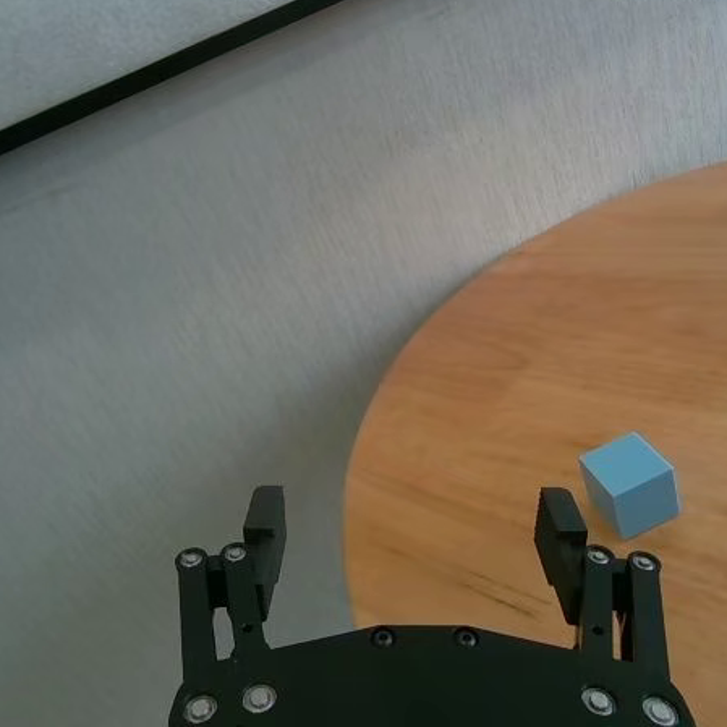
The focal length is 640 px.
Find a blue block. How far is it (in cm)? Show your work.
Location: (629, 480)
Endpoints: (612, 442), (652, 527)
Span in the image = sqrt((652 - 612)^2 + (527 - 442)^2) = 94 px
Physical span: about 4.1 cm
Depth = focal length * physical span / span in the image = 640 * 4.1 / 94 = 27.9 cm
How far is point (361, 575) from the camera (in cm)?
33.0
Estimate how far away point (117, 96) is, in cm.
39.5
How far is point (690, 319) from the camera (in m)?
0.40
